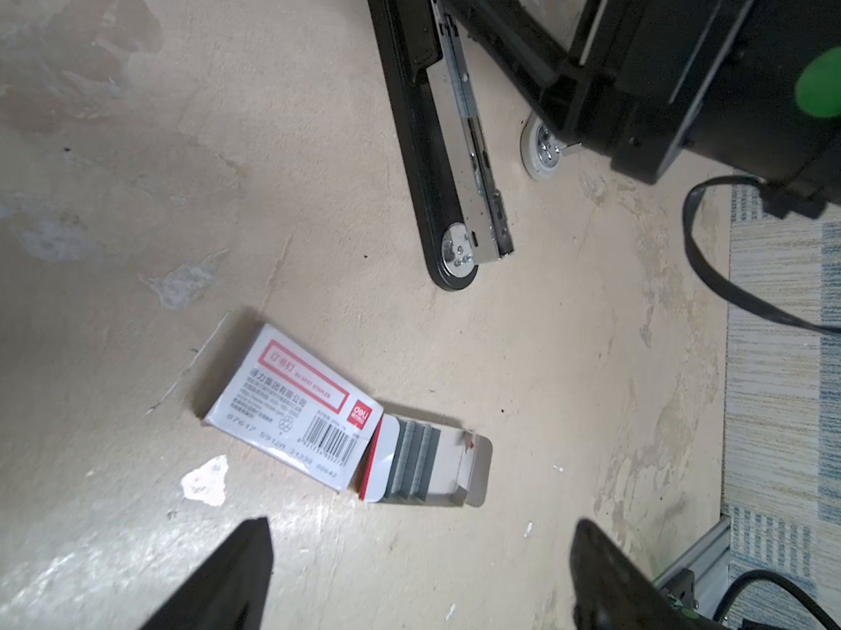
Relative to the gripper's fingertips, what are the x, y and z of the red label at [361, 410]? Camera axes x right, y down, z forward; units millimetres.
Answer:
-25, -7, 94
